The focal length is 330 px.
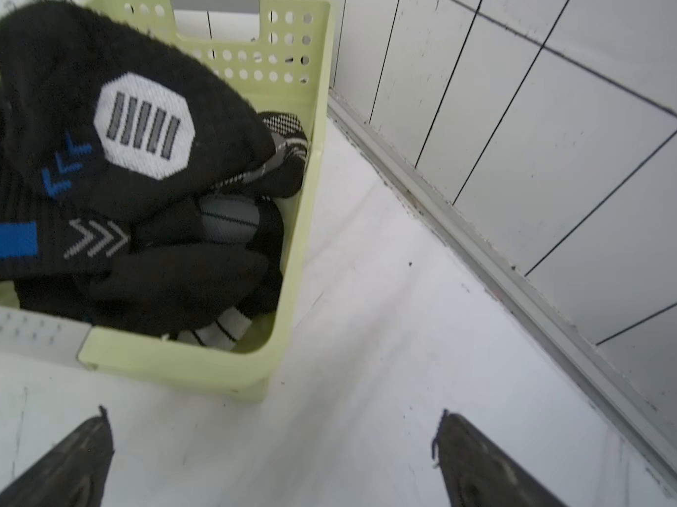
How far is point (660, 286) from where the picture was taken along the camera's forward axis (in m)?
0.23

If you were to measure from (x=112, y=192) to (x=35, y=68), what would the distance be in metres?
0.06

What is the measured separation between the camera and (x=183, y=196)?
0.526 ft

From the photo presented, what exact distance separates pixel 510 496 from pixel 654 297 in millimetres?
212

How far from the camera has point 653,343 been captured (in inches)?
9.49

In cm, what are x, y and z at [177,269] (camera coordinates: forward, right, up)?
(14.0, -7.4, -0.7)

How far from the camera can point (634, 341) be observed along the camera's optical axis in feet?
0.81

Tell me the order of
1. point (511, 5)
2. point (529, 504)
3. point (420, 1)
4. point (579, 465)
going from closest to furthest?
1. point (529, 504)
2. point (579, 465)
3. point (511, 5)
4. point (420, 1)

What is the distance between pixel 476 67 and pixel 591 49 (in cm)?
7.4

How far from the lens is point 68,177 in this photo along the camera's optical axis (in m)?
0.13

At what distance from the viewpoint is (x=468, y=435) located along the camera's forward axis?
92 mm

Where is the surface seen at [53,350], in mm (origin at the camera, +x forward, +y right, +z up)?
(92, -93, -30)

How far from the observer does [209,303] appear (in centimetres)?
14.7

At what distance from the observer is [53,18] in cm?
12.1

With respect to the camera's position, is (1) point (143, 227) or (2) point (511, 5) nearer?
(1) point (143, 227)

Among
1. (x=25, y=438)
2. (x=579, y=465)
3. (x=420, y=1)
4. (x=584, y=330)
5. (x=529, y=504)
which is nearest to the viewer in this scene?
(x=529, y=504)

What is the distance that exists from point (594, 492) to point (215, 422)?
0.598 ft

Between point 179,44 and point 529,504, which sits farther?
point 179,44

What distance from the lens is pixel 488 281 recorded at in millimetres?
282

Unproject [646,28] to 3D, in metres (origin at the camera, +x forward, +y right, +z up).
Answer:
(0.194, 0.146, 0.103)

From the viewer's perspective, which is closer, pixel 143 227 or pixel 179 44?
pixel 143 227

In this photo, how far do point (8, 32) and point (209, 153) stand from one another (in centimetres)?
9.4

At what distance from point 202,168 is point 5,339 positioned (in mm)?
106
